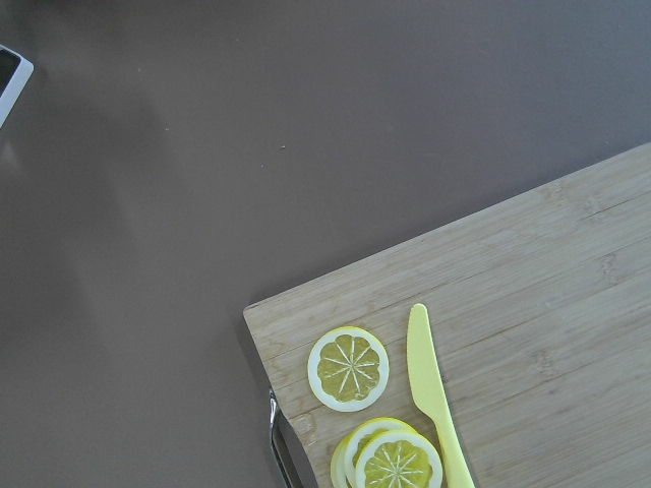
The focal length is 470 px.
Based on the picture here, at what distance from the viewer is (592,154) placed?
1.191ft

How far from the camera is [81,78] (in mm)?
367

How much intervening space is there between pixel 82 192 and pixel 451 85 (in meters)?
0.295

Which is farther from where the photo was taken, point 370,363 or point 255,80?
point 255,80

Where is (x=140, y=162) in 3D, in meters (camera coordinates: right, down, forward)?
(-0.142, -0.065, 0.362)

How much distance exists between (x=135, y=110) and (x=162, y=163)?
0.047m

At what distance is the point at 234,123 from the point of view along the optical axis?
0.365 meters

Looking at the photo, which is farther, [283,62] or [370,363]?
[283,62]

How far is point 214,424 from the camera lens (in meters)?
0.347

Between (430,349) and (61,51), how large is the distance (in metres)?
0.361

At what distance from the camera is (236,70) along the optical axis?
36.8 centimetres

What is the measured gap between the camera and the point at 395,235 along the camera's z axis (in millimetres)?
358

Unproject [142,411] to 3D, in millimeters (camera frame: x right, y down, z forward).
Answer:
(-135, 121, 348)

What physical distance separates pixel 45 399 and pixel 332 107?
0.307 metres

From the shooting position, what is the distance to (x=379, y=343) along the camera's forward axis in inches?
13.16

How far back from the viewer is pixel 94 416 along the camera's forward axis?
348 mm

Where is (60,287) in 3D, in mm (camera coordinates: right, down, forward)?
(-199, 30, 355)

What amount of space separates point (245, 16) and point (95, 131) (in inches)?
5.79

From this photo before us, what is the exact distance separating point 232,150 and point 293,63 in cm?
8.3

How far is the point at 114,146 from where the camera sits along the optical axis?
0.363m
